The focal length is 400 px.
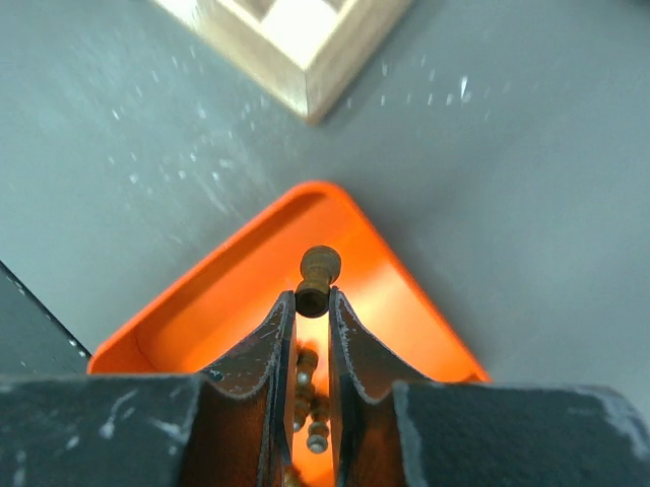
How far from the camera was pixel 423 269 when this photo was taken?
0.264 m

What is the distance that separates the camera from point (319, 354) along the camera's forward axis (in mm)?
275

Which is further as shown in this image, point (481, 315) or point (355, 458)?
point (481, 315)

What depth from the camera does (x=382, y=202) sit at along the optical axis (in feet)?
0.844

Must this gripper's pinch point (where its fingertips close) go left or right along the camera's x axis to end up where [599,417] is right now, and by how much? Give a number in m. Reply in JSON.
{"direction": "right", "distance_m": 0.027}

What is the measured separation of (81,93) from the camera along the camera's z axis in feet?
0.834

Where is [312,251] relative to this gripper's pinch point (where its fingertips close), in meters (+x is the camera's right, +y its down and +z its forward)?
(-0.002, -0.018, 0.032)

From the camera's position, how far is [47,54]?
9.88 inches

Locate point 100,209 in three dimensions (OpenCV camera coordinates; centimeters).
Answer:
(-15.2, -2.5, 26.7)

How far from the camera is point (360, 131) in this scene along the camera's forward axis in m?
0.250

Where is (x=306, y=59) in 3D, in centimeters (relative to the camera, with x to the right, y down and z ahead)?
(-1.0, -10.4, 22.0)

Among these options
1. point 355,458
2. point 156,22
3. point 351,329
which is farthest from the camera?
point 156,22

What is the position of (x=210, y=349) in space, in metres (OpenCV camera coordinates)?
(-0.080, 0.072, 0.278)

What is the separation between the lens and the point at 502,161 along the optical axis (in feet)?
0.817

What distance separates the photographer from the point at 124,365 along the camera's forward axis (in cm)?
25.6

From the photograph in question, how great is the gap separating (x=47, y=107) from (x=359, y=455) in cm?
29.7

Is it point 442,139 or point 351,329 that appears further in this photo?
point 442,139

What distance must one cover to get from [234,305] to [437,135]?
0.174 meters

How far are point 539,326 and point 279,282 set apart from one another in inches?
7.01

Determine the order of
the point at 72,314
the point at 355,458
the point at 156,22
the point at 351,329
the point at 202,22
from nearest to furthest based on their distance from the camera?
the point at 355,458 < the point at 351,329 < the point at 202,22 < the point at 156,22 < the point at 72,314

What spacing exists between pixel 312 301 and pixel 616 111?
23.1 cm

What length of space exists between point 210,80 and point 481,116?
17.1cm

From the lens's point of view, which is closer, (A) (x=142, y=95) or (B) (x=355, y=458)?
(B) (x=355, y=458)

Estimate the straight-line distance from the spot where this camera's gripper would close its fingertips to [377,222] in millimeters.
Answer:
122

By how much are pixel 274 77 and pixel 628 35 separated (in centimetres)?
20.9

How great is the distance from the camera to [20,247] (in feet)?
0.899

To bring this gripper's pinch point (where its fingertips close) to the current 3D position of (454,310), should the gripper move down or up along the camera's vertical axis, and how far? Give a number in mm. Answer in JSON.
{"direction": "down", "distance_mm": 23}
